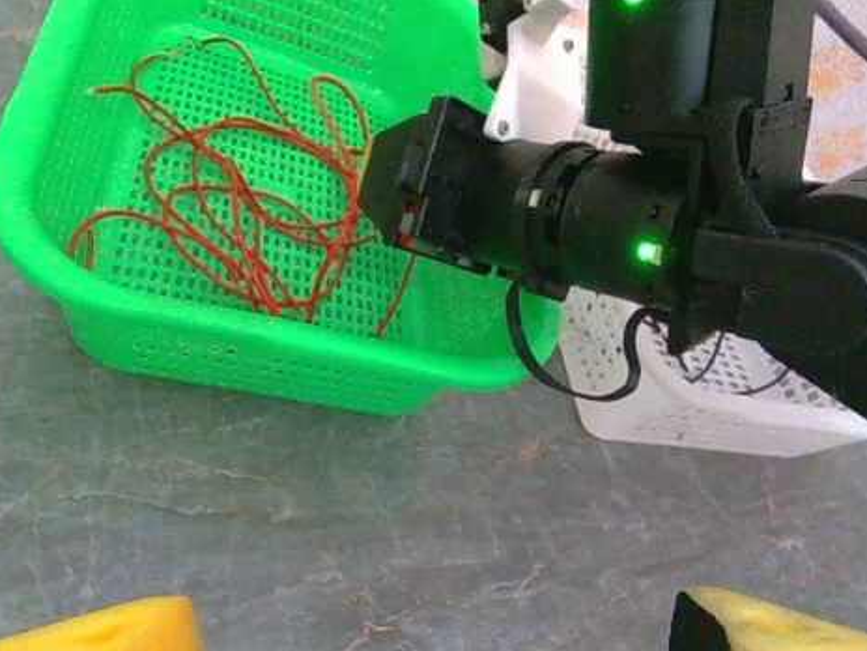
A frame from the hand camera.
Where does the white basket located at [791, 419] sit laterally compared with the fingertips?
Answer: Something like 19.4 cm to the right.
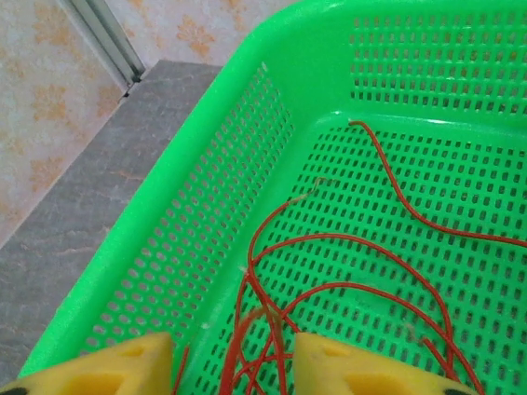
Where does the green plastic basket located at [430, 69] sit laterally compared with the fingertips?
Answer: Something like 14.6 cm to the right.
